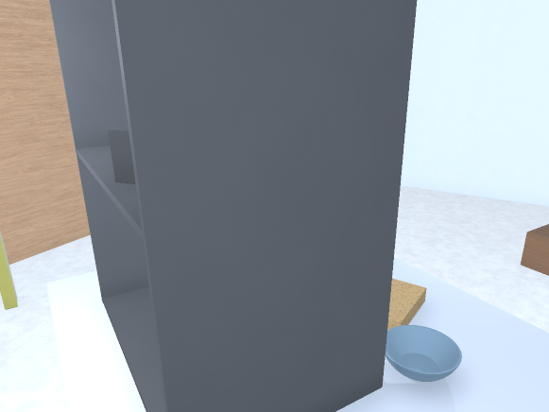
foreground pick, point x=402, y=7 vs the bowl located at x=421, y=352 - point x=402, y=7
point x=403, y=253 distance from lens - 275cm
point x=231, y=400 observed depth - 43cm
